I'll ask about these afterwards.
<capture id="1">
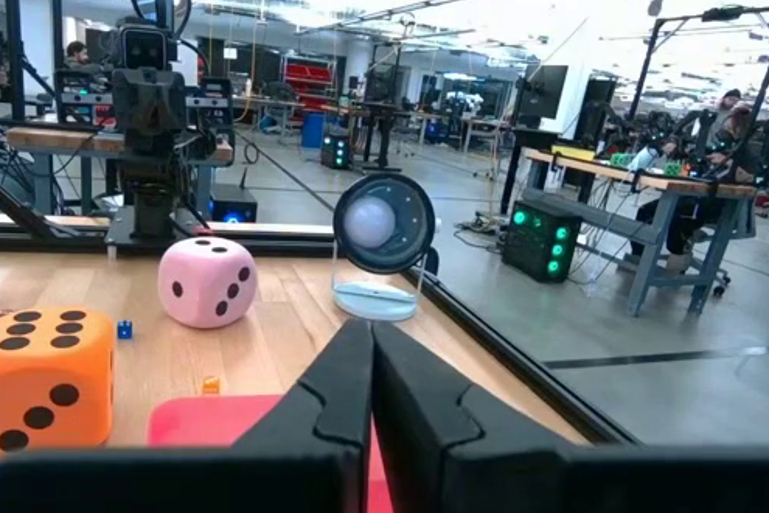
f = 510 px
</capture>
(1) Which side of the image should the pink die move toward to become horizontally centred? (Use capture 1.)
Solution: Right
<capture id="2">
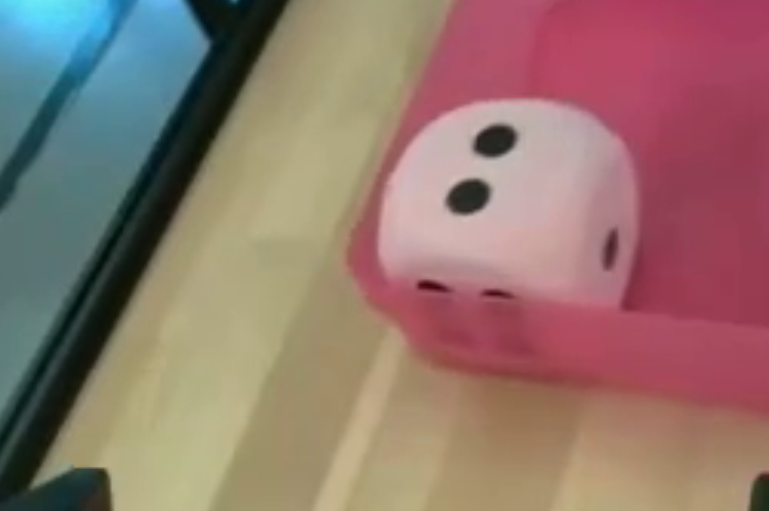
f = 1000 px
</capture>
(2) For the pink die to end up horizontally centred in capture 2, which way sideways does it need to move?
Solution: Left
